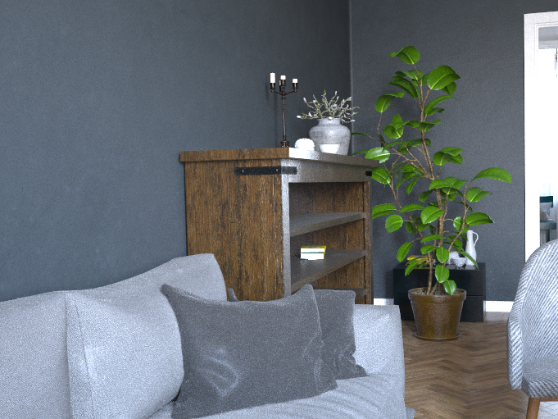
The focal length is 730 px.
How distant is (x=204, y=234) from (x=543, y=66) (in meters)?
8.11

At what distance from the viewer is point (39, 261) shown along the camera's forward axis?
2.06m

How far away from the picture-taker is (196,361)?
1.92 meters

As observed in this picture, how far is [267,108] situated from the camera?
3960mm

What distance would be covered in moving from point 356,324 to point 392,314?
0.41ft

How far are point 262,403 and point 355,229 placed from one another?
8.64 ft

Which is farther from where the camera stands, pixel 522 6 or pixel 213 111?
pixel 522 6

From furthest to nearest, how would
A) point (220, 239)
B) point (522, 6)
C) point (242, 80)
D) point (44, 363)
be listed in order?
point (522, 6), point (242, 80), point (220, 239), point (44, 363)

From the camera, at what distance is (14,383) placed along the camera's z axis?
138cm

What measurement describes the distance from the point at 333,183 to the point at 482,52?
1914mm

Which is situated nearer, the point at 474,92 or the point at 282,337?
the point at 282,337

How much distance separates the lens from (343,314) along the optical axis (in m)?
2.34

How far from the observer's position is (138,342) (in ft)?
5.95

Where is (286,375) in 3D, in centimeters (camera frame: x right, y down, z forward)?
(2, 46, 199)

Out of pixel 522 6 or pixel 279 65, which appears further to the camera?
pixel 522 6

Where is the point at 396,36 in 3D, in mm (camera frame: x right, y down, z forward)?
(939, -1383, 5816)

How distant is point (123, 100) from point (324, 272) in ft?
4.69

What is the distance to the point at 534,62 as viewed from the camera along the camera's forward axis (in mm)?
5464

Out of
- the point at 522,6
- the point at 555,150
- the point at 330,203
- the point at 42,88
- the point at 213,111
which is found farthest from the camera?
the point at 555,150

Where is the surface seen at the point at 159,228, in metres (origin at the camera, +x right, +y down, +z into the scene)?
(-0.45, 0.07, 2.75)

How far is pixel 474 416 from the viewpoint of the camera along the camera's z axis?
3.13 meters

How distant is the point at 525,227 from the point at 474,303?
802mm

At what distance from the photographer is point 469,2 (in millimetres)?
5630
